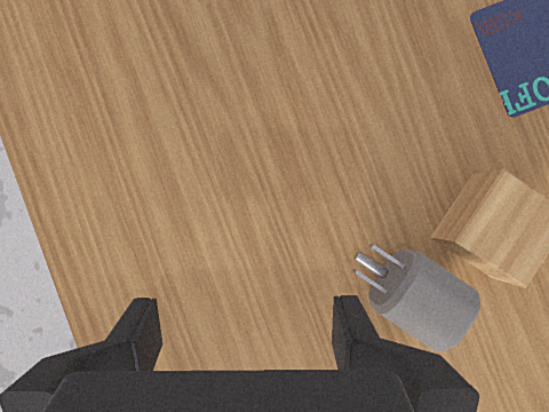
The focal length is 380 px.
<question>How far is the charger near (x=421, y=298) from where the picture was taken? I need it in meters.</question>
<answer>roughly 0.150 m</answer>
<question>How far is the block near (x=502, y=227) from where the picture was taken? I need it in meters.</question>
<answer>roughly 0.159 m</answer>
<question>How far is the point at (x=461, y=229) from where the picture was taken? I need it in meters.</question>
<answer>roughly 0.160 m</answer>
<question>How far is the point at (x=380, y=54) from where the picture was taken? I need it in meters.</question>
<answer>roughly 0.184 m</answer>
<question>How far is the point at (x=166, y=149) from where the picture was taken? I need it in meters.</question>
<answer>roughly 0.182 m</answer>
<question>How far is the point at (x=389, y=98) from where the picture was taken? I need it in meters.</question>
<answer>roughly 0.184 m</answer>
